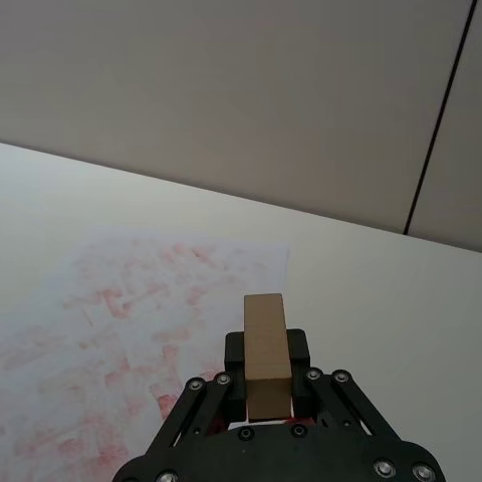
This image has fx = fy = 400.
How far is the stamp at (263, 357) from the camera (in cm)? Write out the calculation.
True size ≈ 1.8 cm
Edges: (244, 358), (290, 356)
Size in pixels = √((290 − 244)² + (358 − 356)²) = 46 px
Distance = focal length × true size / size in pixels = 400 × 1.8 / 46 = 15.7 cm
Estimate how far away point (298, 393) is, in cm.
14.2
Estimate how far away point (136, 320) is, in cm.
30.6
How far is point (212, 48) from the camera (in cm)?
44.2
